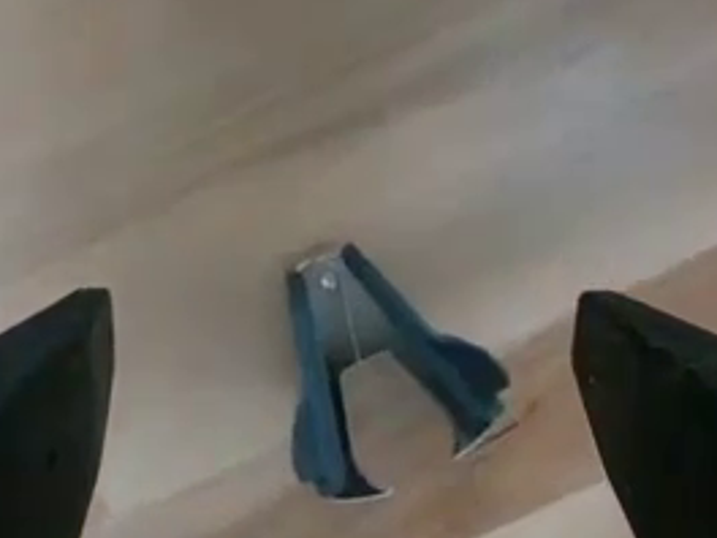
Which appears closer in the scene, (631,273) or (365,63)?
(365,63)

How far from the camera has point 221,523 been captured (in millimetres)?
227

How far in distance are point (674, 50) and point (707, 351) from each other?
0.16 m

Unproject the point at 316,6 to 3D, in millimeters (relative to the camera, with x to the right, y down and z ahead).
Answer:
(-10, -64, 210)

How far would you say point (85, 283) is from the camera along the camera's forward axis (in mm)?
211

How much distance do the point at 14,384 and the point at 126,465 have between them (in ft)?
0.50

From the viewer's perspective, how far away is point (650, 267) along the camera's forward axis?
235 mm

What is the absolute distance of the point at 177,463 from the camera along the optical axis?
0.729 feet

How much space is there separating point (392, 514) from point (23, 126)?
135 millimetres

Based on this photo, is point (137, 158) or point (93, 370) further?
point (137, 158)

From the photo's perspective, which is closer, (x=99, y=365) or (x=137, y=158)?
(x=99, y=365)

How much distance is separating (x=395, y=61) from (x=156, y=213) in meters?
0.07

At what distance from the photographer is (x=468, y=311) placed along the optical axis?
0.23 m

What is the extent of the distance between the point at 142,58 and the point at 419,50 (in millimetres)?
68

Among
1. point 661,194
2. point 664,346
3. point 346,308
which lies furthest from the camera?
point 661,194

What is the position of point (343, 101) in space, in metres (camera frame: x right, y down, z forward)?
(-0.004, -0.041, 0.215)

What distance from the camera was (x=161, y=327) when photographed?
0.22 meters

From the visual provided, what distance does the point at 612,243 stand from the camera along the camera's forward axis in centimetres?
23.2

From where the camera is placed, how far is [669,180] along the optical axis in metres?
0.23

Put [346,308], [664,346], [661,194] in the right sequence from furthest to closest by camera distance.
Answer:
[661,194] > [346,308] > [664,346]

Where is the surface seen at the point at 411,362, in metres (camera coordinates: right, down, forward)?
(0.012, 0.021, 0.210)

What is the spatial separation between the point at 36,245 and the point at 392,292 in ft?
0.28

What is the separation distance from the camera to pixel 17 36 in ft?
0.65
